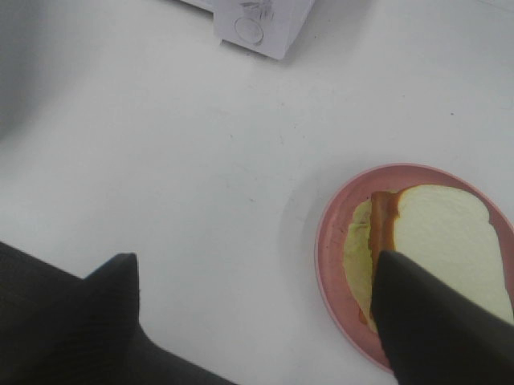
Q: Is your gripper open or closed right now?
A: My gripper is open.
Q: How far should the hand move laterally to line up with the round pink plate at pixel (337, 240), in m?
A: 0.087m right
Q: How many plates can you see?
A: Just one plate.
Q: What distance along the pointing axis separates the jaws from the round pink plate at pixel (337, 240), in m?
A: Around 0.253m
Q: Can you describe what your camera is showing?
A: A pink plate holding bread and something yellow-green sits on a white surface, with part of a white object at the top edge and dark gripper fingers at the bottom.
